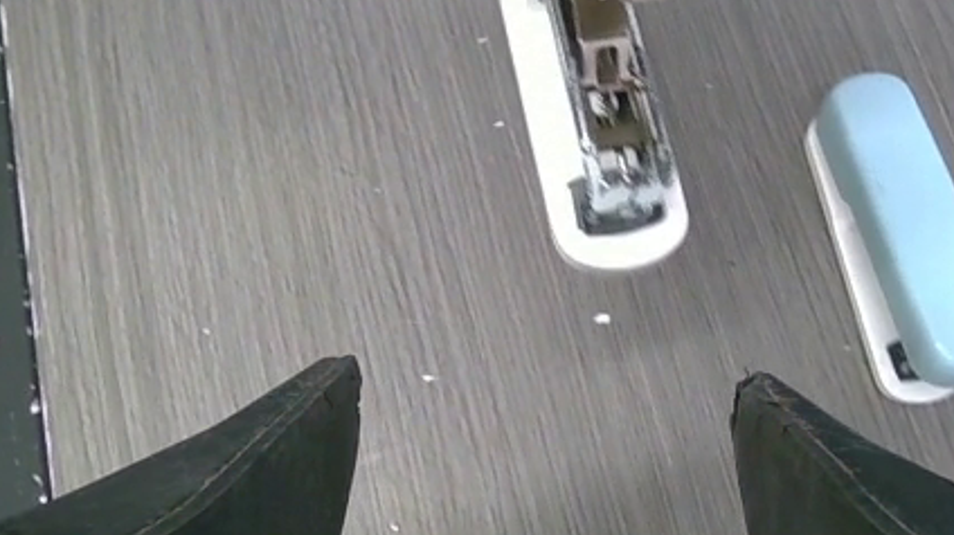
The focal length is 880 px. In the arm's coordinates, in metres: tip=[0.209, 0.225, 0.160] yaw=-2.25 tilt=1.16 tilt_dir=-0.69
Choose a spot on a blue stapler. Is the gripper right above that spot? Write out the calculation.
Blue stapler: at (921, 225)
Going straight down, the gripper lands at: (539, 461)
Offset right in the picture ≈ 0.114 m
Offset up in the picture ≈ 0.066 m
Picture right, in the arm's axes = (cos(yaw), sin(yaw)) = (cos(-2.25), sin(-2.25)) = (-0.628, -0.778)
Picture up, in the arm's axes = (-sin(yaw), cos(yaw)) = (0.778, -0.628)
Move = offset right · picture right + offset up · picture up = 0.114 · (-0.628, -0.778) + 0.066 · (0.778, -0.628) = (-0.020, -0.130) m
New position = tip + move = (0.209, 0.225) + (-0.020, -0.130) = (0.189, 0.095) m
Length of the move = √((-0.020)² + (-0.130)²) = 0.132 m
Lined up (within 0.02 m)? 0.132 ≥ 0.02, so no
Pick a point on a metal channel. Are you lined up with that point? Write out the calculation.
Metal channel: at (601, 124)
Going straight down, the gripper lands at: (539, 461)
Offset right in the picture ≈ 0.011 m
Offset up in the picture ≈ 0.051 m
Picture right, in the arm's axes = (cos(yaw), sin(yaw)) = (cos(-2.25), sin(-2.25)) = (-0.628, -0.778)
Picture up, in the arm's axes = (-sin(yaw), cos(yaw)) = (0.778, -0.628)
Move = offset right · picture right + offset up · picture up = 0.011 · (-0.628, -0.778) + 0.051 · (0.778, -0.628) = (0.033, -0.041) m
New position = tip + move = (0.209, 0.225) + (0.033, -0.041) = (0.242, 0.184) m
Length of the move = √(0.033² + (-0.041)²) = 0.053 m
Lined up (within 0.02 m)? 0.053 ≥ 0.02, so no
